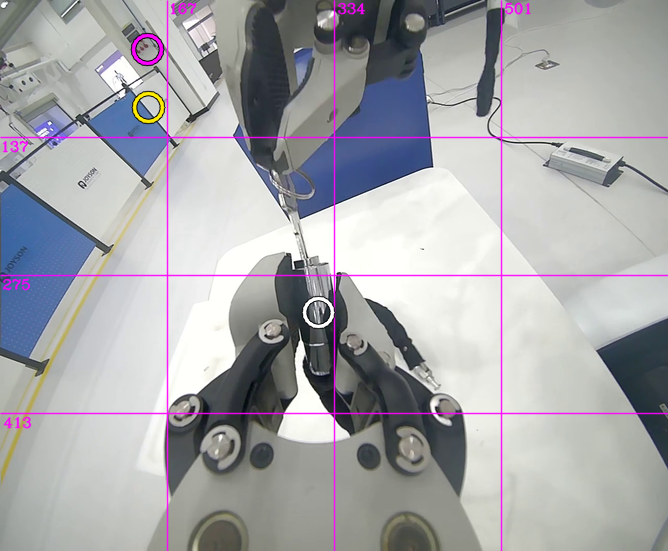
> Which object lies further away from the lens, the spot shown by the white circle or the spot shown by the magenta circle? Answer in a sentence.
Given the spot shown by the white circle and the spot shown by the magenta circle, the farther one from the lens is the spot shown by the magenta circle.
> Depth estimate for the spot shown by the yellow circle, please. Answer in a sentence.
In camera coordinates, the spot shown by the yellow circle has a depth of 413.1 cm.
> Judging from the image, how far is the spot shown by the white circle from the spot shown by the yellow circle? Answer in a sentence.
The spot shown by the white circle and the spot shown by the yellow circle sit about 585.3 cm from each other.
